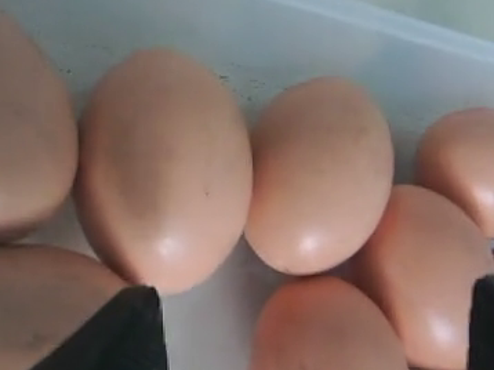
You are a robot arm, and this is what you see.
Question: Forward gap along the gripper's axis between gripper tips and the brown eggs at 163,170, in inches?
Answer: about 1.4 inches

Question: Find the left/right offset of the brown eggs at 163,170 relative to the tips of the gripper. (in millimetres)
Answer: left by 32 millimetres

